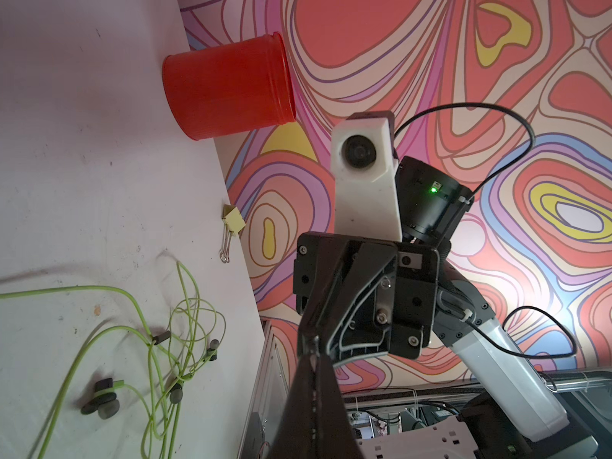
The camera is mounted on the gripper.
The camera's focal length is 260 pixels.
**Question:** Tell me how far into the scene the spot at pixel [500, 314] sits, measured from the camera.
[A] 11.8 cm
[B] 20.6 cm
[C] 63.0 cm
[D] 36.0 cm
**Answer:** C

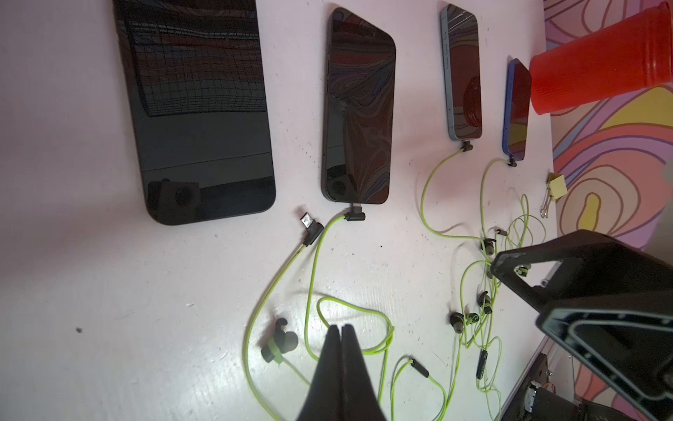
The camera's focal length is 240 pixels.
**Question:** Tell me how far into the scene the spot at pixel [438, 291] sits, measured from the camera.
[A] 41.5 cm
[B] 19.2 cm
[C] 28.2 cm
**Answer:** C

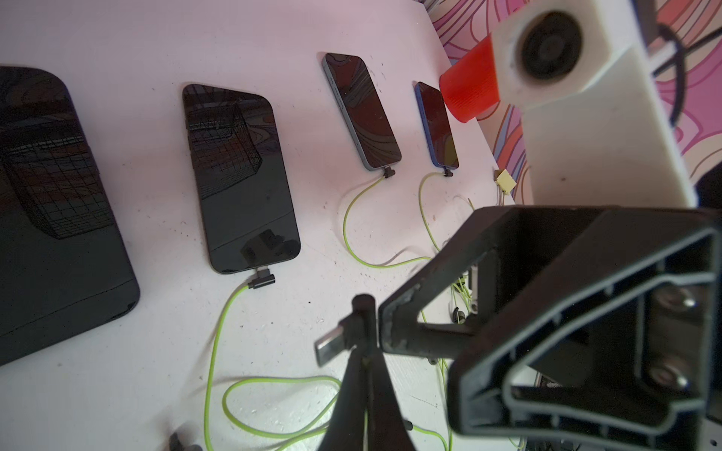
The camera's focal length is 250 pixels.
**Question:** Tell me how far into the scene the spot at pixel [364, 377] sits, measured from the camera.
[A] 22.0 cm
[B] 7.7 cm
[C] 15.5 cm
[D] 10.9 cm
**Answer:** B

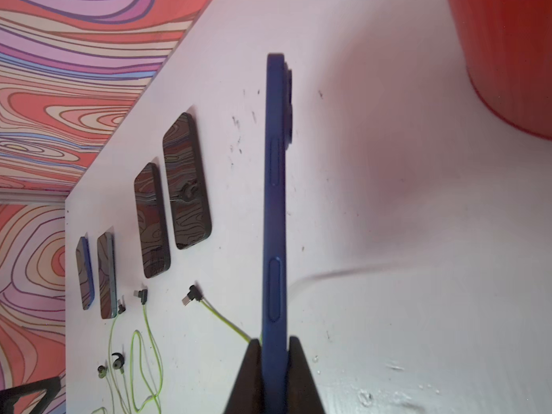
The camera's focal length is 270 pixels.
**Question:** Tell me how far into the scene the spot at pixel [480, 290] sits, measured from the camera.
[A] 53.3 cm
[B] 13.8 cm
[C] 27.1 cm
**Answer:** B

